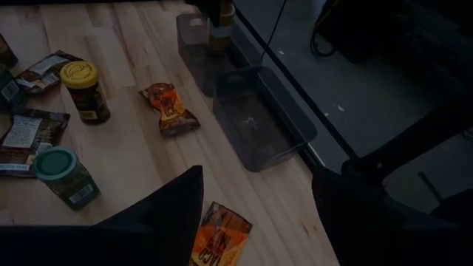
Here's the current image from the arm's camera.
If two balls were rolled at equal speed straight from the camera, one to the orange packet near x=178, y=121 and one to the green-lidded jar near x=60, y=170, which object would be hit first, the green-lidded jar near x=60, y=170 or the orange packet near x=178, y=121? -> the green-lidded jar
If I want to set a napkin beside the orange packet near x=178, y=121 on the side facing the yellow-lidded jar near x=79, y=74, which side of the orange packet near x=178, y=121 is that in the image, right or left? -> left
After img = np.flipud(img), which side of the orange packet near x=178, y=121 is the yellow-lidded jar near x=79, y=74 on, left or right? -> left
